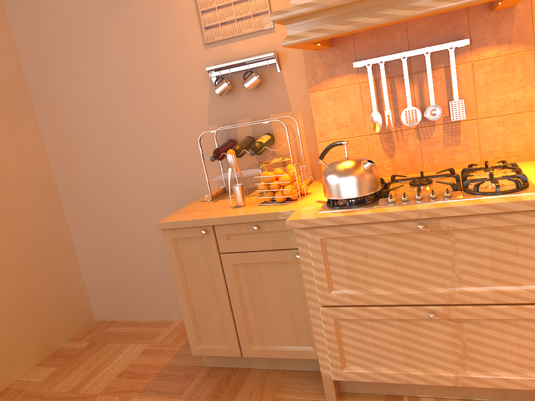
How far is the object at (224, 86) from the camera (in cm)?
257.8
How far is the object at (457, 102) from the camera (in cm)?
205.5
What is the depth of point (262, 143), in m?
2.444
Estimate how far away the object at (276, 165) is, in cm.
248.3
